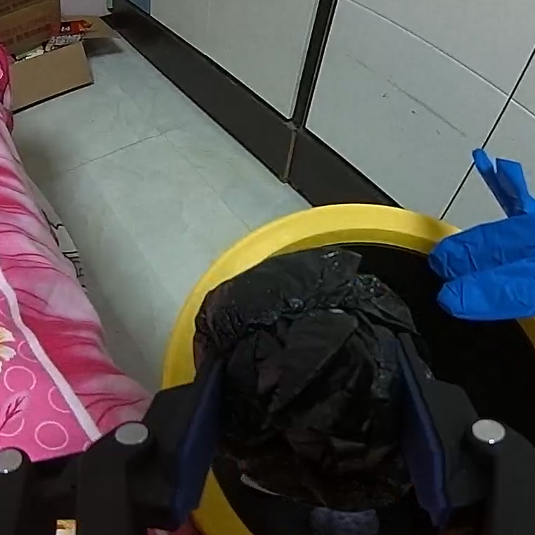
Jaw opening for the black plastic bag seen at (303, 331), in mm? 44 mm
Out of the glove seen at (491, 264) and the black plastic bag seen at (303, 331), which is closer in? the black plastic bag
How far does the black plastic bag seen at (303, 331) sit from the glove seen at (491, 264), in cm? 12.2 cm
